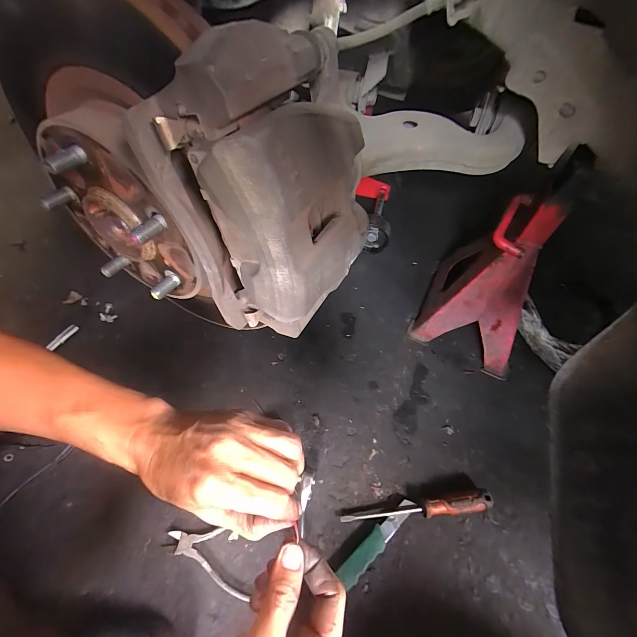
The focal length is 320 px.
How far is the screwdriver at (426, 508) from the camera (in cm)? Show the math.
Opposite edges: (341, 522), (491, 496)
Real size across the line of sight ≈ 22.6 cm
Size in pixels = √((491 - 341)² + (522 - 496)²) = 152 px
Distance = focal length · real size / size in pixels = 320 · 22.6 / 152 = 47.6 cm
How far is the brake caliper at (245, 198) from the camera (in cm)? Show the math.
Opposite edges: (241, 21), (241, 328)
Real size across the line of sight ≈ 21.8 cm
Size in pixels = 328 - 21 = 307 px
Distance = focal length · real size / size in pixels = 320 · 21.8 / 307 = 22.7 cm
